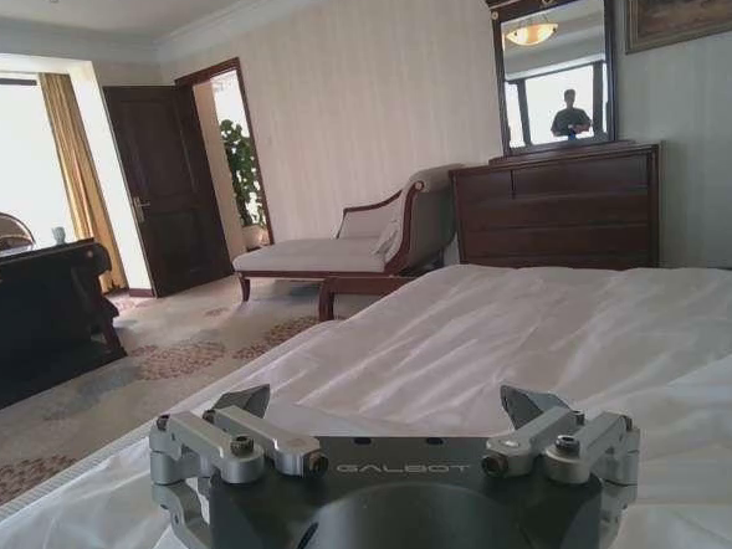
I'd like to know which is nearer the camera: the surface at (82, 331) or the surface at (147, 47). Answer in a sentence. Weighing the surface at (82, 331) against the surface at (147, 47) for camera distance, the nearer is the surface at (82, 331).
Can you tell if the surface at (50, 97) is closer to the camera than the surface at (707, 50)? Yes or no? No.
How far is the surface at (639, 321) from me, looking through this camera (centimeters)? Answer in a sentence. As far as I can tell, the surface at (639, 321) is 97 centimeters from the camera.
Where along the depth axis is the surface at (256, 140), counting from the camera (centimeters)? Answer in a sentence. Looking through the camera, the surface at (256, 140) is about 458 centimeters away.
what is distance of the surface at (277, 178) to the camera
Answer in centimeters. Answer in a sentence. The camera sees the surface at (277, 178) at a depth of 457 centimeters.
Quick check: how far is the surface at (639, 321) from the surface at (50, 97) (centimeters)? Answer in a sentence. In the real scene, the surface at (639, 321) and the surface at (50, 97) are separated by 543 centimeters, point to point.
